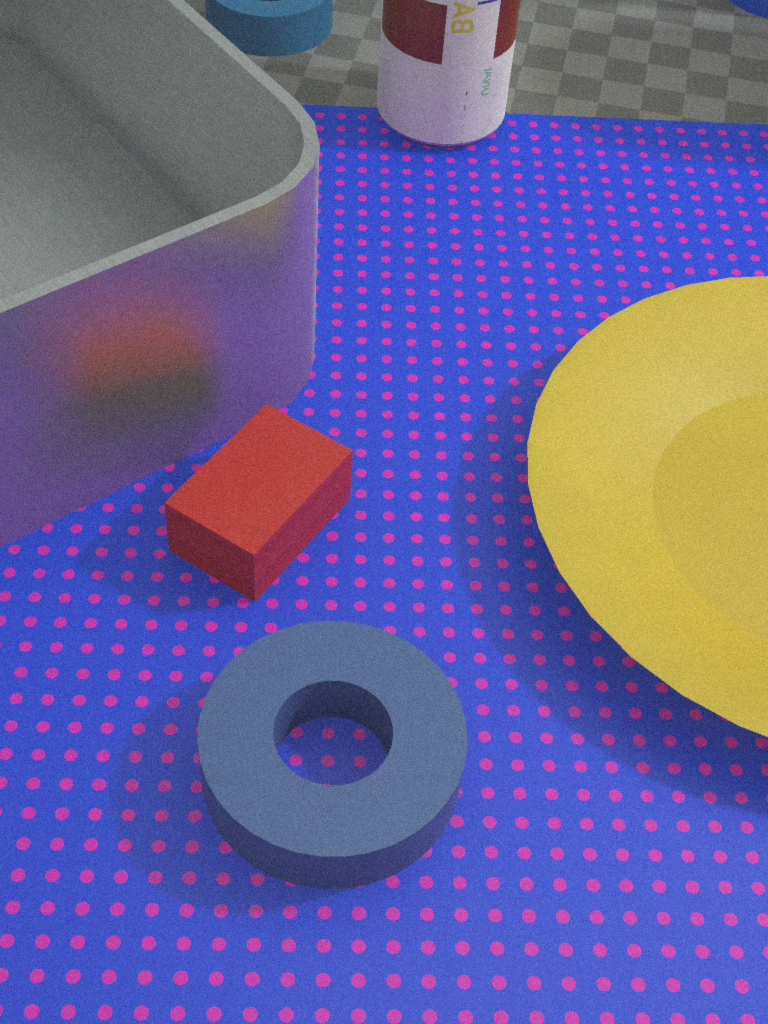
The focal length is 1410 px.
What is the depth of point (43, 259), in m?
0.512
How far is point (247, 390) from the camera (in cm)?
45.6
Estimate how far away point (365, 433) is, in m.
0.471
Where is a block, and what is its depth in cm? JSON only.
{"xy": [259, 501], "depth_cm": 42.0}
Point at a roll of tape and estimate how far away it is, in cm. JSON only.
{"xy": [320, 817], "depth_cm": 36.0}
